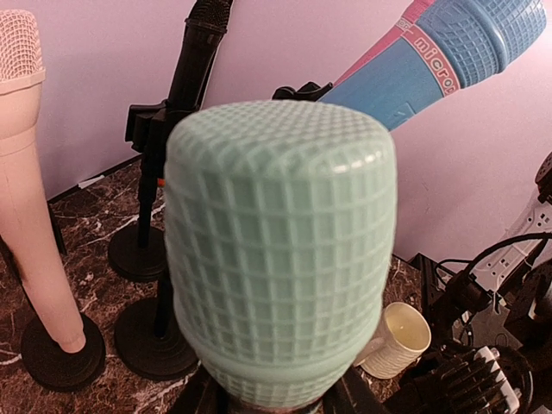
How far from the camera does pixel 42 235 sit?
5.15 inches

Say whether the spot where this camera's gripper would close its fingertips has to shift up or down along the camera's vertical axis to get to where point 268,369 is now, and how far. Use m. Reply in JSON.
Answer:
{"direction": "up", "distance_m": 0.023}

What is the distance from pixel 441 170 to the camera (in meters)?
0.61

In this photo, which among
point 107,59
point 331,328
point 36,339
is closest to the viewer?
point 331,328

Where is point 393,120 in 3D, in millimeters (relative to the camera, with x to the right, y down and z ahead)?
(57, -40, 122)

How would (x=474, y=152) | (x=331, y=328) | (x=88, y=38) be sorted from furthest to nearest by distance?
(x=474, y=152), (x=88, y=38), (x=331, y=328)

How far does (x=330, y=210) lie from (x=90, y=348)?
355 millimetres

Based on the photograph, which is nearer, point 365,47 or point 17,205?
point 17,205

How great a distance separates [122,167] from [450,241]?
821 millimetres

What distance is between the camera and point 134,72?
50.2cm

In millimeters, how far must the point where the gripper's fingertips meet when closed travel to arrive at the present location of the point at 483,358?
91

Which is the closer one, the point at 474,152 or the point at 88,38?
the point at 88,38

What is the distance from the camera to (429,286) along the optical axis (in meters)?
0.61

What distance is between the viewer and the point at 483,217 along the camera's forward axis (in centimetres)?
61.2

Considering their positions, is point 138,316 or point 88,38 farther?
point 88,38

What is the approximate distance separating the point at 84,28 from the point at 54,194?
0.997 ft

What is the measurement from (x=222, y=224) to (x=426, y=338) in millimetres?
454

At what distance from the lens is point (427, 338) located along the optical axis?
37.1cm

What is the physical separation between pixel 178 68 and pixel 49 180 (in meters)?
0.34

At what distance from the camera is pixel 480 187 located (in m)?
0.59

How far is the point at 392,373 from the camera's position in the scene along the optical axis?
0.37m

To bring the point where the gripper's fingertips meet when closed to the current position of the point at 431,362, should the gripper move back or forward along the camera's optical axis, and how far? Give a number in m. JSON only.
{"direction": "forward", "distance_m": 0.069}

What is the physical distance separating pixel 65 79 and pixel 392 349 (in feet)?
2.08

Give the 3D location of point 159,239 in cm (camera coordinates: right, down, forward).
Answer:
(-17.4, 4.9, 44.8)

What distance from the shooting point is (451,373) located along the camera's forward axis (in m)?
0.09

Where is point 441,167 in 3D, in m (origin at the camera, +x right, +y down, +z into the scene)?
(0.404, -0.095, 0.609)

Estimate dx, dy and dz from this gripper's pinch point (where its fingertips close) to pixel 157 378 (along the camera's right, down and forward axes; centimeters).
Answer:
(-13.0, 14.1, 19.3)
